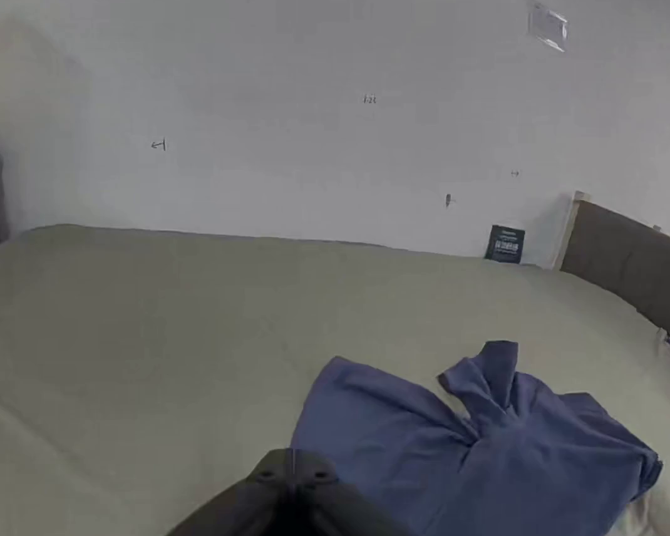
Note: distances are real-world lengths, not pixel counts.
Measure the spot at pixel (278,62) to the spot at pixel (357,394), straight line. Reply in plain English.
About 975 millimeters.
Please compare the spot at pixel (278,62) and the spot at pixel (9,489) and say which is nearer to the camera. Reply in plain English.
Going with the spot at pixel (9,489).
Could you estimate how far the spot at pixel (546,242) is from the camera? Reply in plain English.
Somewhere near 1397 millimeters.
Compared to the spot at pixel (357,394), how much farther from the lens is the spot at pixel (9,260)? Reply in plain English.
208 millimeters behind.
Let me know the depth of the spot at pixel (8,163). Reply in plain English.
It's roughly 865 millimeters from the lens.
Find the distance between the spot at pixel (546,242) and the spot at pixel (9,489). Reply in plain English.
Best guess: 1762 millimeters.
